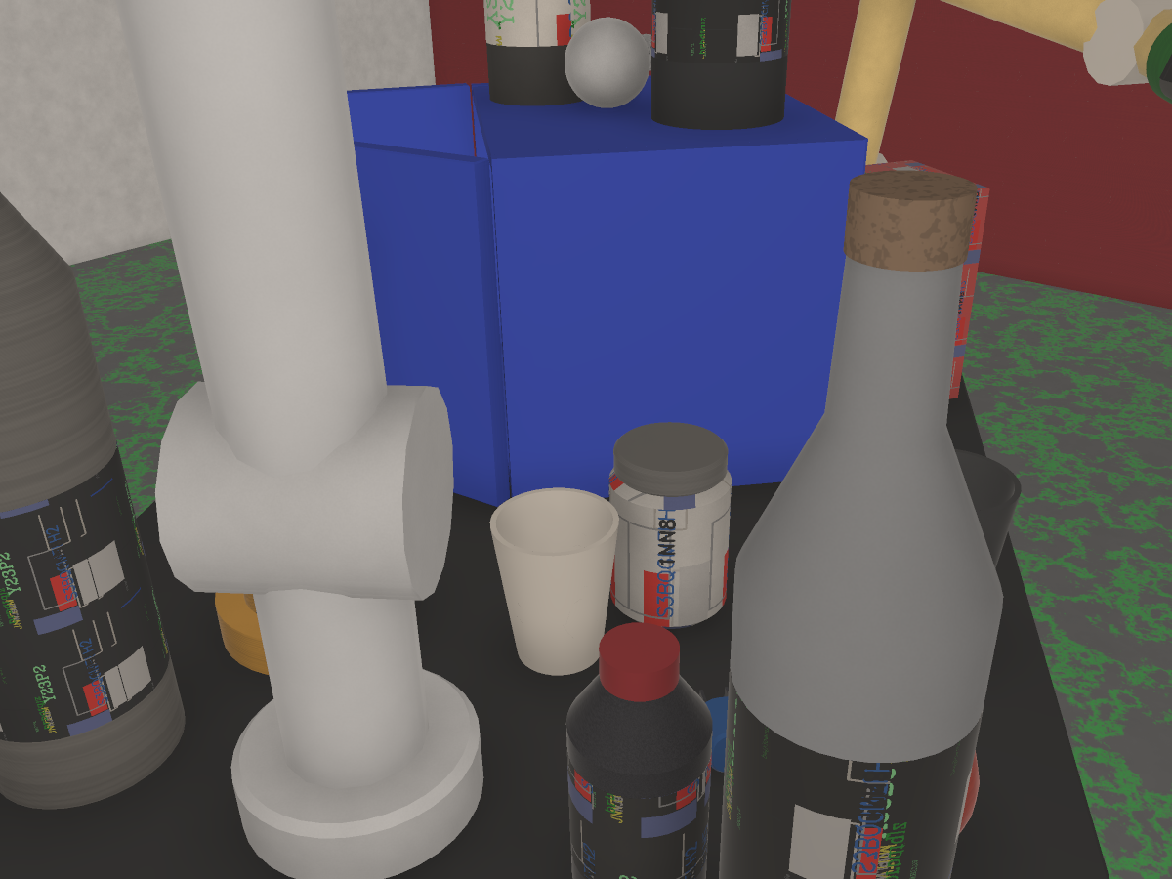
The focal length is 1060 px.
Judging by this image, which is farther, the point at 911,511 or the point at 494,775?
the point at 494,775

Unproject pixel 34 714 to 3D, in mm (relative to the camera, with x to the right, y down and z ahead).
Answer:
(-238, 119, 459)

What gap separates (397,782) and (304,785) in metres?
0.04

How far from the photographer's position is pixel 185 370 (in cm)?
285.0

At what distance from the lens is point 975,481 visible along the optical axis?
56.7 cm

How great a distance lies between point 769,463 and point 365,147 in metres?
0.33

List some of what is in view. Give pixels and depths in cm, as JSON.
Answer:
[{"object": "bulb", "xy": [607, 62], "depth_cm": 70.8}]

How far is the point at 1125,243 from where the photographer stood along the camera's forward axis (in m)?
3.12

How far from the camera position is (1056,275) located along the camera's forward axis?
10.753 ft

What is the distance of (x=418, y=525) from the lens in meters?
0.39

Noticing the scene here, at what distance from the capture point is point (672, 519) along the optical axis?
0.55m

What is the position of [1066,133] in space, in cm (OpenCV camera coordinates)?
(140.2, -89.4, 311.0)

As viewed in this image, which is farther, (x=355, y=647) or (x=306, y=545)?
(x=355, y=647)

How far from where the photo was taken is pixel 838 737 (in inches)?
11.56

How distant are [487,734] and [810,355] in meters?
0.33

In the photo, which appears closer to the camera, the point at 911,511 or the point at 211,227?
the point at 911,511

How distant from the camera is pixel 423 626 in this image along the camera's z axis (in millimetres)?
600

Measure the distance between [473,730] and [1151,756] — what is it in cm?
139.6
